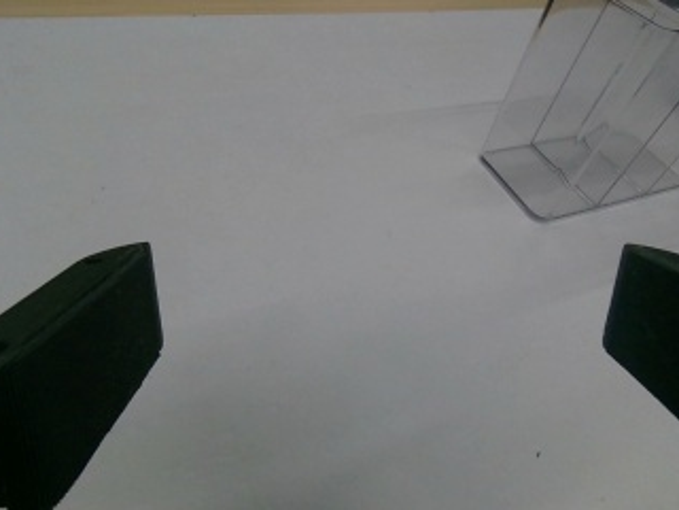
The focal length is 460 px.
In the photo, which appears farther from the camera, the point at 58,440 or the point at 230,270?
the point at 230,270

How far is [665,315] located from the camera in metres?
0.08

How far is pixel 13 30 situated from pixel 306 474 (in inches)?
12.62

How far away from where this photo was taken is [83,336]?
69mm

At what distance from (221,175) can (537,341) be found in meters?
0.17

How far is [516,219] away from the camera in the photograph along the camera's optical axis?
241mm

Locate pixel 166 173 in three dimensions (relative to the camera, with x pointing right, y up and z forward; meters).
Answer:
(-0.085, 0.040, 0.229)

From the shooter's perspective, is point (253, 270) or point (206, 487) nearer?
point (206, 487)

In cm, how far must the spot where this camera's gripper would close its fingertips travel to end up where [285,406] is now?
7.9

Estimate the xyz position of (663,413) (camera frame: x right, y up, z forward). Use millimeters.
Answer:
(129, -63, 178)

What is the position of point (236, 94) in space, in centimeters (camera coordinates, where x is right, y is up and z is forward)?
(-6.2, 9.7, 27.9)

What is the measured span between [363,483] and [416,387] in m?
0.04

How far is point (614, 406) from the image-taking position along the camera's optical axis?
17.7 centimetres

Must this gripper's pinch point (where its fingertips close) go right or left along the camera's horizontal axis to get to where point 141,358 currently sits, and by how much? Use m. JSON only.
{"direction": "left", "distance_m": 0.049}

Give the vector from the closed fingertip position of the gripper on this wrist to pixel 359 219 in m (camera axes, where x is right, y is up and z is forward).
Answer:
(-0.003, 0.019, 0.114)

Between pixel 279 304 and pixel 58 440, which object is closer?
pixel 58 440

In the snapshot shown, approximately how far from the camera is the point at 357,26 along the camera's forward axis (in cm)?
36.3

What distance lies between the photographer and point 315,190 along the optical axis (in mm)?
235

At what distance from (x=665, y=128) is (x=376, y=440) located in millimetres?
198

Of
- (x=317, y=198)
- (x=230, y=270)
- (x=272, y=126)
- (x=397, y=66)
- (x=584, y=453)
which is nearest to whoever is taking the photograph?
(x=584, y=453)

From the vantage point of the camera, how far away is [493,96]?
32.1cm

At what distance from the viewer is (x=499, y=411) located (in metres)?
0.17

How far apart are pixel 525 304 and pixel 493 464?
75mm

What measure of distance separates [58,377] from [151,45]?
296 mm

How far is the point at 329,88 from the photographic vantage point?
29.8 cm

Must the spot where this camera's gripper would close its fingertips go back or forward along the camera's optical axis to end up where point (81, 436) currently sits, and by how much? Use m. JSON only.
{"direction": "back", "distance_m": 0.043}

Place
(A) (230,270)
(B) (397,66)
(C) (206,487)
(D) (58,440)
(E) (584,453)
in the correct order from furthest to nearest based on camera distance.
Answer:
(B) (397,66), (A) (230,270), (E) (584,453), (C) (206,487), (D) (58,440)
